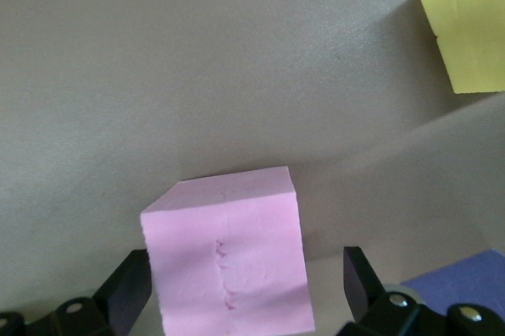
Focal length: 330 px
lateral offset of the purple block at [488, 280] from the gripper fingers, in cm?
right: 12.8 cm
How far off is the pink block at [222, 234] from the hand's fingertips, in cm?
3.9 cm
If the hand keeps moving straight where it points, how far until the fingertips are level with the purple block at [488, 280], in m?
0.006 m
